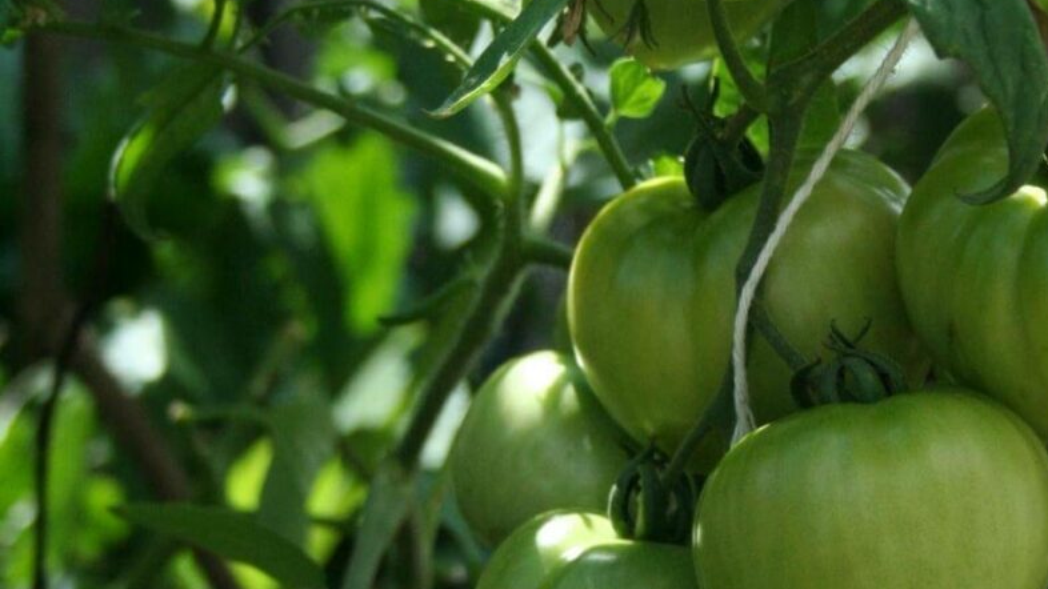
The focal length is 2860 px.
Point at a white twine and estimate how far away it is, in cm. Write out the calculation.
Location: (784, 225)
Opposite edges: (731, 441), (911, 20)
Span in the image = √((911 − 731)² + (441 − 20)²) = 458 px
True span ≈ 8.4 cm
Distance from the camera = focal length × true span / span in the image = 2860 × 8.4 / 458 = 52.5 cm
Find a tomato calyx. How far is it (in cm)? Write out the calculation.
Location: (719, 159)
Opposite edges: (714, 84), (727, 199)
Span in the image = √((727 − 714)² + (199 − 84)²) = 116 px
True span ≈ 2.4 cm
Distance from the camera = focal length × true span / span in the image = 2860 × 2.4 / 116 = 59.2 cm
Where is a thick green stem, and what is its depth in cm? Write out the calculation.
Location: (358, 113)
Opposite edges: (51, 23), (506, 179)
Span in the image = √((506 − 51)² + (179 − 23)²) = 481 px
True span ≈ 11.4 cm
Distance from the camera = focal length × true span / span in the image = 2860 × 11.4 / 481 = 67.8 cm
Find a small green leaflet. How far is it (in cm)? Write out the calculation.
Location: (228, 539)
Opposite edges: (130, 503), (322, 575)
Span in the image = √((322 − 130)² + (575 − 503)²) = 205 px
True span ≈ 5.0 cm
Distance from the camera = focal length × true span / span in the image = 2860 × 5.0 / 205 = 69.8 cm
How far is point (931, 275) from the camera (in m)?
0.54
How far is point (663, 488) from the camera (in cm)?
56.6
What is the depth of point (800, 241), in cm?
55.6
